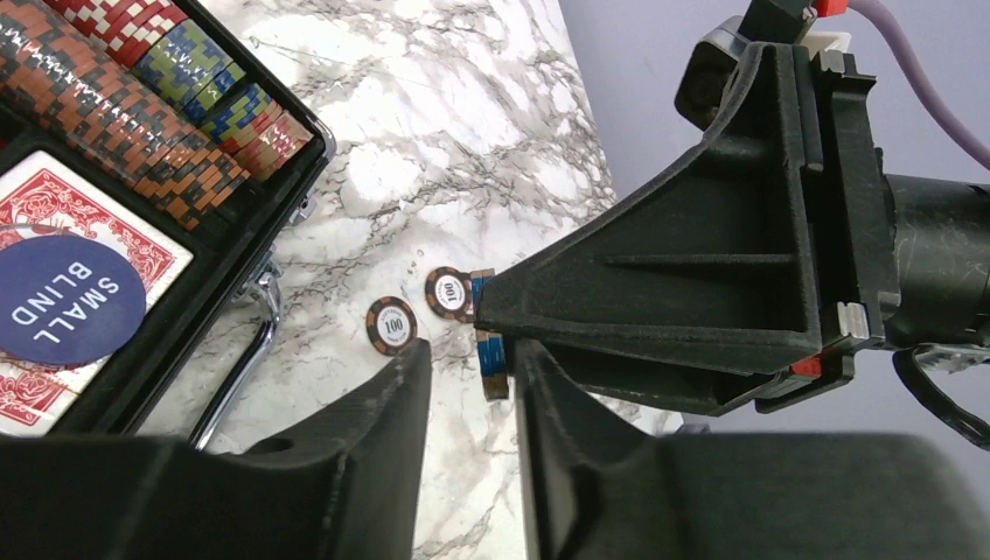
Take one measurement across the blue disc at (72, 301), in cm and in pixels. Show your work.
Physical size ~ 4.8 cm
Edges: (72, 236), (72, 364)
Apparent size = 364 - 236 = 128 px
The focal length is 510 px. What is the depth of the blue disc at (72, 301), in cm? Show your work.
Depth = focal length * physical size / apparent size = 510 * 4.8 / 128 = 19.1 cm
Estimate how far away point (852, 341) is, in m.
0.120
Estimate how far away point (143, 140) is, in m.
0.202
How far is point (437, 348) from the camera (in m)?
0.360
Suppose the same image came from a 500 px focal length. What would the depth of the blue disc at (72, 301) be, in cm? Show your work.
Depth = focal length * physical size / apparent size = 500 * 4.8 / 128 = 18.8 cm
